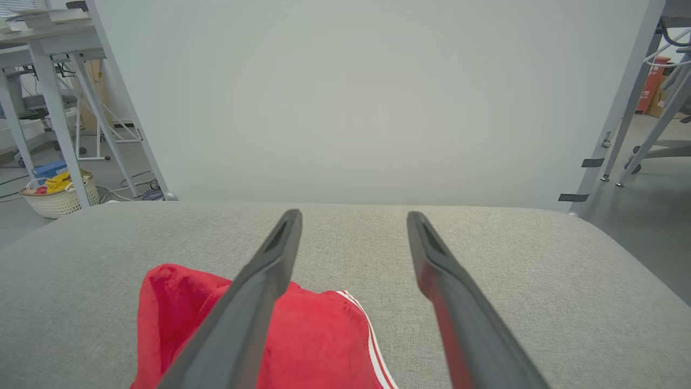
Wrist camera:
Operator: what is distance of pixel (175, 242) to the camera
a. 1.8 in b. 7.8 in c. 3.7 in d. 16.1 in
Robot: d
Operator: So how far away from us is pixel (345, 328) in this picture?
a. 18.3 in b. 8.3 in c. 3.8 in d. 40.2 in
Robot: b
Operator: What is the distance between pixel (599, 97) and pixel (216, 70), measured point to point?
a. 33.3 in b. 53.1 in c. 20.9 in d. 13.1 in
Robot: a
Operator: Say the depth of pixel (116, 148).
a. 51.0 in b. 31.6 in c. 82.4 in
Robot: a
Operator: Given pixel (527, 114) and pixel (522, 289), return the one closer to the camera.
a. pixel (522, 289) b. pixel (527, 114)
Robot: a
Operator: How much distance separates the camera from pixel (599, 97)?
a. 20.6 in b. 44.5 in
Robot: a
Operator: How far from pixel (116, 148) is pixel (522, 289)?
a. 136.5 in b. 67.6 in
Robot: b
Operator: Tell me how far it is between pixel (345, 328) and pixel (527, 114).
a. 205.7 in b. 99.9 in c. 48.5 in d. 23.6 in
Robot: d
